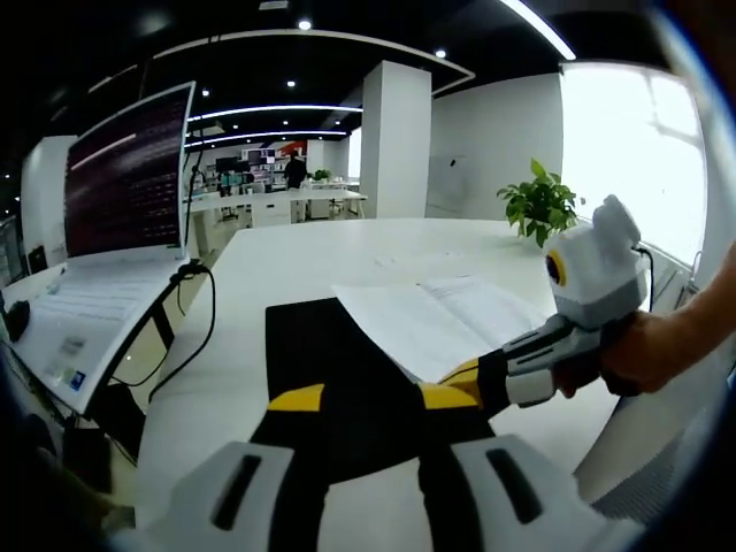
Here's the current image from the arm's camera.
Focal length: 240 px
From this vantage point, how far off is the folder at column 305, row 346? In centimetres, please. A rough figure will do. 32cm
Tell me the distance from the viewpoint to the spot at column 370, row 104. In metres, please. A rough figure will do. 2.66m
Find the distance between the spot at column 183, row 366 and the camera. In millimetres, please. 246mm
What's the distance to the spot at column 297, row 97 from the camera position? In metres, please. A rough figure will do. 3.94m
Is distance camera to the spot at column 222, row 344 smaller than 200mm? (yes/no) no
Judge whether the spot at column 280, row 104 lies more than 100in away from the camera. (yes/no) yes
